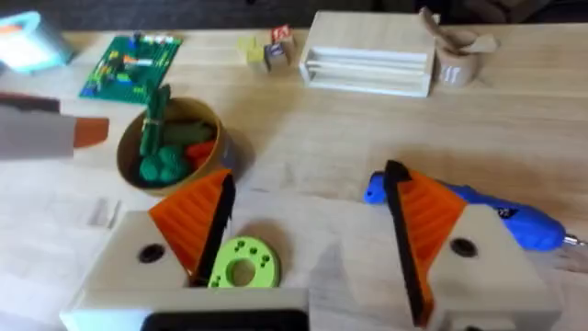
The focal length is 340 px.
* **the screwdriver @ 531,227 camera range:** 13.8 inches
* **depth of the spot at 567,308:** 13.7 inches
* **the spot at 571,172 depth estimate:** 16.0 inches
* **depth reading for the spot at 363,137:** 18.9 inches
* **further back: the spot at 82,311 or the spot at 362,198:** the spot at 362,198
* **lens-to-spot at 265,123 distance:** 20.6 inches
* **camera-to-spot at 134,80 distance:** 23.2 inches
